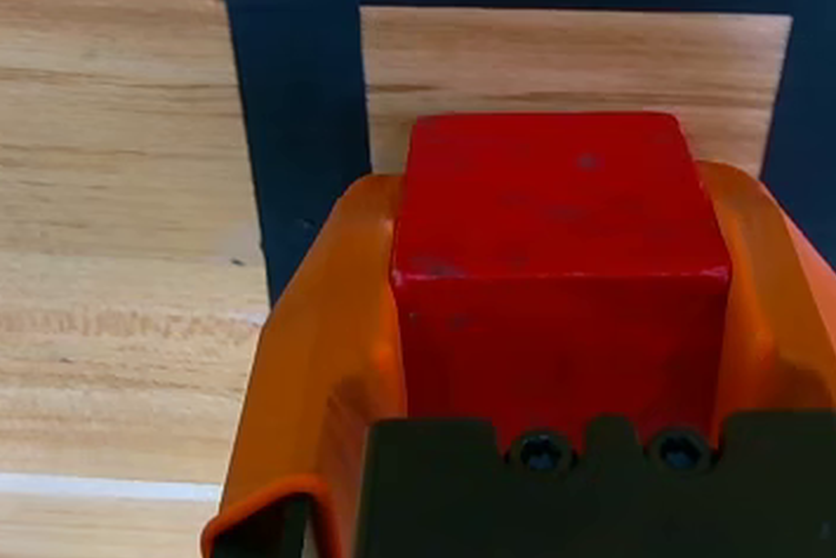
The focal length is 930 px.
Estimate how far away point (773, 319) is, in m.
0.10
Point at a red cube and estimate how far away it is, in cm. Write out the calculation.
Location: (556, 264)
Endpoints: (392, 280), (728, 280)
Apparent size = 728 − 392 = 336 px
Physical size ≈ 3.9 cm
Distance = focal length × physical size ÷ apparent size = 930 × 3.9 ÷ 336 = 10.8 cm
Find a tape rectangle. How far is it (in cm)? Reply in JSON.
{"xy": [290, 52], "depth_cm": 14.0}
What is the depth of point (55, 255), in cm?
16.3
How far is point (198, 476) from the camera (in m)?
0.19
